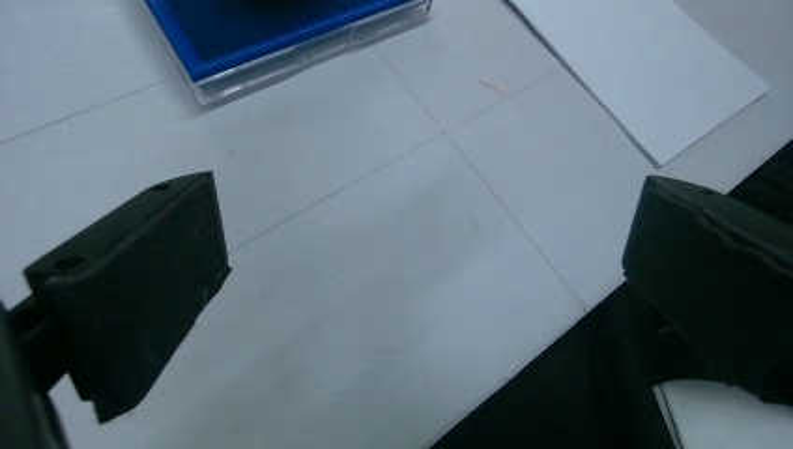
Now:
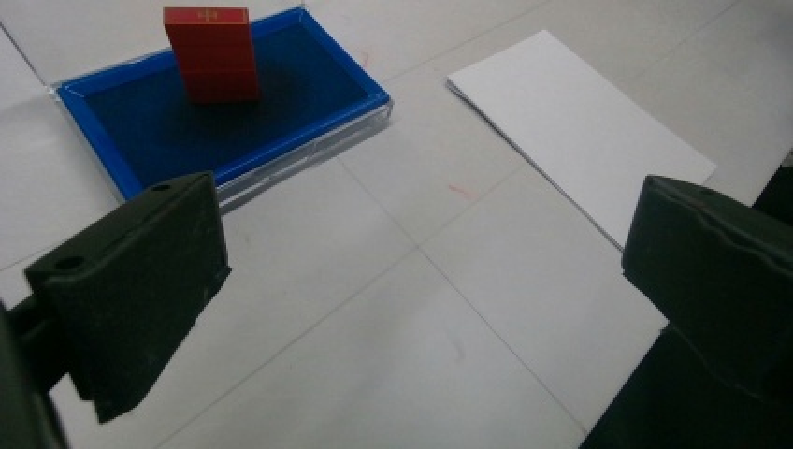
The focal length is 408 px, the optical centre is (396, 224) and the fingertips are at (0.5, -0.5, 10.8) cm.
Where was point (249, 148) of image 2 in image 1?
[293, 25]
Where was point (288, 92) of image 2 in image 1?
out of view
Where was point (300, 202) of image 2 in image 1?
[337, 83]
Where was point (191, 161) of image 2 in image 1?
[238, 33]
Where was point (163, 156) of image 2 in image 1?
[215, 26]
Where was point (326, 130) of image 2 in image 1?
[366, 14]
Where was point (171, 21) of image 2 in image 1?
out of view
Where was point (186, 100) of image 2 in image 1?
out of view
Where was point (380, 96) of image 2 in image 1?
out of view
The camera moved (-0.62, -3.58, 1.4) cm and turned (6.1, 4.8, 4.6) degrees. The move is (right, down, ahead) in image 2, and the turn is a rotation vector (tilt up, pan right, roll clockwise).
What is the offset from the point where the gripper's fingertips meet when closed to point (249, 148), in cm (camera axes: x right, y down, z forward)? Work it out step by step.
Same point in image 1: (293, 25)
Lens distortion: small
With the camera's turn undone = (293, 25) rotated by (-6.1, -4.8, -4.6) degrees = (247, 82)
Parallax in y = 82 - 148 = -66 px
Pixels from centre = 82 - 224 = -142 px
Depth = (focal length · move down - pixels from centre · move ahead) / parallax = (408 · (-3.58) - (-142) · 1.4) / (-66) = (-1460.64 - (-198.8)) / (-66) = -1261.84 / (-66) = 19.1 cm
Right of the camera = (x - centre x) · depth / focal length = (249 - 396) · 19.1 / 408 = -6.9 cm
Down from the camera = (y - centre y) · depth / focal length = (148 - 224) · 19.1 / 408 = -3.6 cm
From the fingertips = (right, down, depth) - fingertips = (-6.9, -3.6, 19.1) - (0.5, -0.5, 10.8) = (-7.4, -3.1, 8.3) cm
Between the fingers? no
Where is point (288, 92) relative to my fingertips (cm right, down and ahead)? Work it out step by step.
Same point in image 1: out of view, so can't triangulate
Depth by eye ≈ 20.8 cm
Right of the camera = (x - centre x) · depth / focal length = (288 - 396) · 20.8 / 408 = -5.5 cm
Down from the camera = (y - centre y) · depth / focal length = (92 - 224) · 20.8 / 408 = -6.7 cm
From the fingertips = (right, down, depth) - fingertips = (-5.5, -6.7, 20.8) - (0.5, -0.5, 10.8) = (-6.0, -6.2, 10.0) cm
Between the fingers? no
